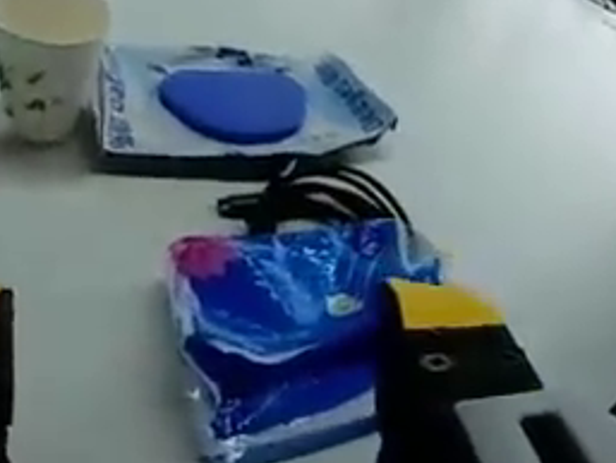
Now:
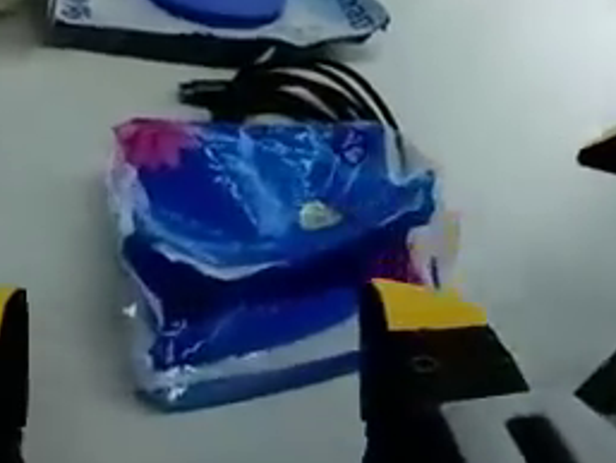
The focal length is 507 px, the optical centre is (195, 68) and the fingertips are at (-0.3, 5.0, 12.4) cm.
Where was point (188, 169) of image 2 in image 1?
[233, 277]
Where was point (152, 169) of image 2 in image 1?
[202, 279]
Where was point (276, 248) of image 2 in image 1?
[310, 334]
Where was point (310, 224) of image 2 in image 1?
[337, 312]
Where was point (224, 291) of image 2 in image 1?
[269, 373]
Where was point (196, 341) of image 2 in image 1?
[248, 414]
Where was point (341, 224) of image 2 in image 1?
[363, 310]
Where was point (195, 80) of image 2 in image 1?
[231, 195]
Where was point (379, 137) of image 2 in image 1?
[392, 232]
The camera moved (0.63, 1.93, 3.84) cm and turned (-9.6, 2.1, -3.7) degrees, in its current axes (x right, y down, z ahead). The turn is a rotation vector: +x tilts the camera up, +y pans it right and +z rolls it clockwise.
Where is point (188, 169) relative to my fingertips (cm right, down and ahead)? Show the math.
In image 1: (233, 277)
Lens distortion: too large to triangulate
Depth by eye ≈ 19.0 cm
Right of the camera = (x − centre x) × depth / focal length = (188 − 195) × 19.0 / 507 = -0.3 cm
Down from the camera = (y − centre y) × depth / focal length = (169 − 68) × 19.0 / 507 = 3.8 cm
From the fingertips = (right, down, depth) − fingertips = (-0.3, 3.8, 19.0) − (-0.3, 5.0, 12.4) = (0.0, -1.2, 6.6) cm
Would the fingertips close on that exact spot? no
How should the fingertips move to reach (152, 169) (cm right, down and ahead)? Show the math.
In image 1: (202, 279)
Lens distortion: too large to triangulate
Depth by eye ≈ 18.6 cm
Right of the camera = (x − centre x) × depth / focal length = (152 − 195) × 18.6 / 507 = -1.6 cm
Down from the camera = (y − centre y) × depth / focal length = (169 − 68) × 18.6 / 507 = 3.7 cm
From the fingertips = (right, down, depth) − fingertips = (-1.6, 3.7, 18.6) − (-0.3, 5.0, 12.4) = (-1.3, -1.3, 6.2) cm
Would the fingertips close on that exact spot? no
